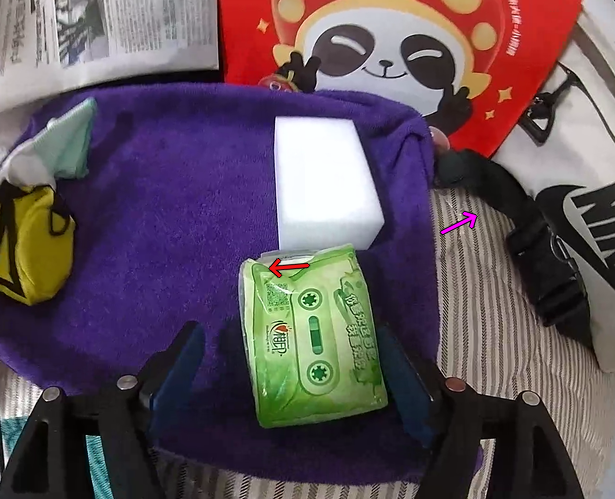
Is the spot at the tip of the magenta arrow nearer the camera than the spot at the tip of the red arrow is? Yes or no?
No.

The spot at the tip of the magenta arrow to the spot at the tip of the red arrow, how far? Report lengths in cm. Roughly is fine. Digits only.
16

